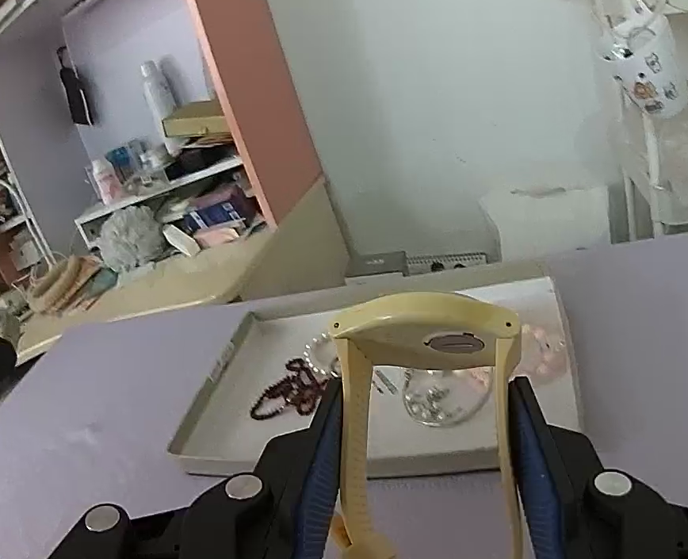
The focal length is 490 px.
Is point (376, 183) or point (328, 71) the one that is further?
point (376, 183)

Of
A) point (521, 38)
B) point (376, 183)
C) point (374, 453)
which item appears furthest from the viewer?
point (376, 183)

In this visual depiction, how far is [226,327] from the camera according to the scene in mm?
545

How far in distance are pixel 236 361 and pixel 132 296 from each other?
41.0 centimetres

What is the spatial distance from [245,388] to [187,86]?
29.92 inches

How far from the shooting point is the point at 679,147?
0.503 meters

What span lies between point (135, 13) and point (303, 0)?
0.389 meters

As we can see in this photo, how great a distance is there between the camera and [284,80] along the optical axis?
87.9cm

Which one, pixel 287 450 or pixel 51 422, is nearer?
pixel 287 450

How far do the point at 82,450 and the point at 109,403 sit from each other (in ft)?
0.224

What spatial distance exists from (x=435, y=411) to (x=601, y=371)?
0.393 feet

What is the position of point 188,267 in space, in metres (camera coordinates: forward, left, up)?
(0.781, 0.259, 0.019)

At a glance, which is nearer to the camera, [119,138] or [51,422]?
[51,422]

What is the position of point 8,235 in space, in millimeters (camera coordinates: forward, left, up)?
(1068, 898, 106)

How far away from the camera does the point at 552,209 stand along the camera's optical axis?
837mm

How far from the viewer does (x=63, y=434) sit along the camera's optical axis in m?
0.469

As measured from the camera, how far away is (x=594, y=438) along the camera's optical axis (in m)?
0.259

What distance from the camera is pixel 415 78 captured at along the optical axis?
84.4 centimetres

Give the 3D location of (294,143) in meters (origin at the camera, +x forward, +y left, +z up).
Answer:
(0.888, 0.097, 0.250)

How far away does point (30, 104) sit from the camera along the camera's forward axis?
0.933 m

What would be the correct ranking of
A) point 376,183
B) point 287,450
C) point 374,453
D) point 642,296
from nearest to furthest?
point 287,450
point 374,453
point 642,296
point 376,183

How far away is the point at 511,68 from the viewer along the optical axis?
2.566 feet

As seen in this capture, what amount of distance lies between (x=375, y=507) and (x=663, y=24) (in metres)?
0.549
